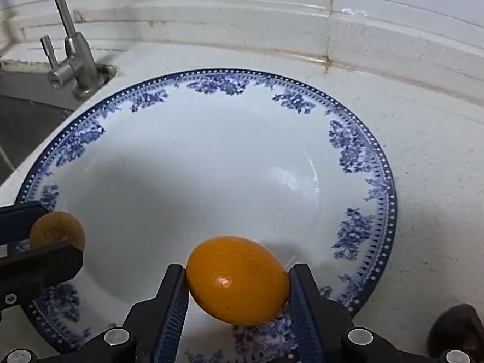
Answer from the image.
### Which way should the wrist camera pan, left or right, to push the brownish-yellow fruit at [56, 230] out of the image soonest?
right

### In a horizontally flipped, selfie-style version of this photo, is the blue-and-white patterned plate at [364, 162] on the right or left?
left

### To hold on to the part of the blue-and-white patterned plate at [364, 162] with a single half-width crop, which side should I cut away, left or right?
left

